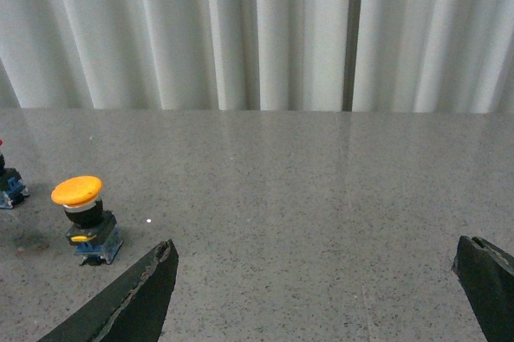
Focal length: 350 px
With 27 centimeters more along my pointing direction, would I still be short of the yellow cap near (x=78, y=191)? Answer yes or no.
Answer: no
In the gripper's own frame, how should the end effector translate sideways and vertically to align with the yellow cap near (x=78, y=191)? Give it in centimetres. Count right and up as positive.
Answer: -17.2, -8.5
